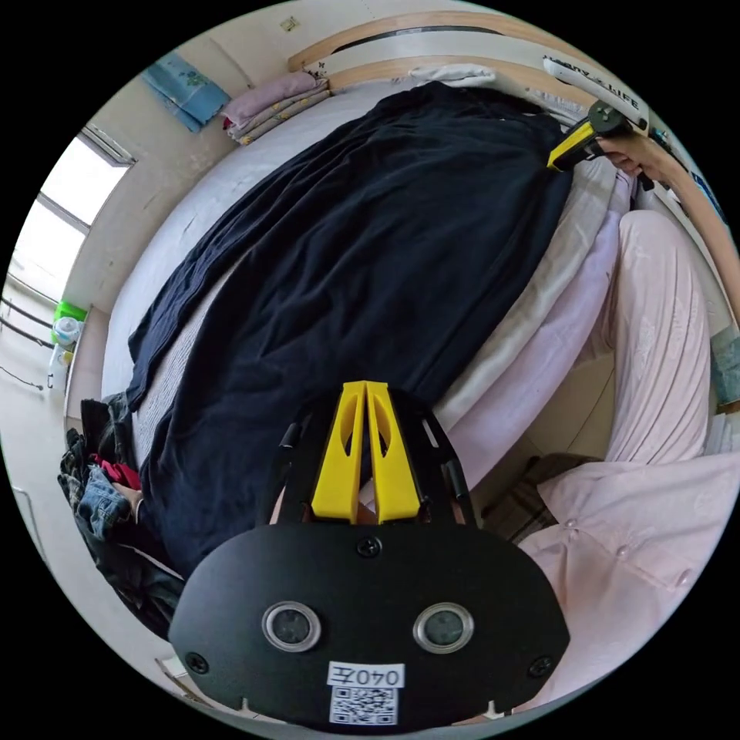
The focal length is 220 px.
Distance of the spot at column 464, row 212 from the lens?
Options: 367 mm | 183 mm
183 mm
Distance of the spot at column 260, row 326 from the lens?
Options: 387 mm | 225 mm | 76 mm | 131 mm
225 mm
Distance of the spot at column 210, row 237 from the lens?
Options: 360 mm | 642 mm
360 mm
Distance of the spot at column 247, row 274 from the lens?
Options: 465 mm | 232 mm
232 mm
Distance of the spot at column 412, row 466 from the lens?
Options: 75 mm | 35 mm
75 mm
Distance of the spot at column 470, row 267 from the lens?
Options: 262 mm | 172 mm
172 mm
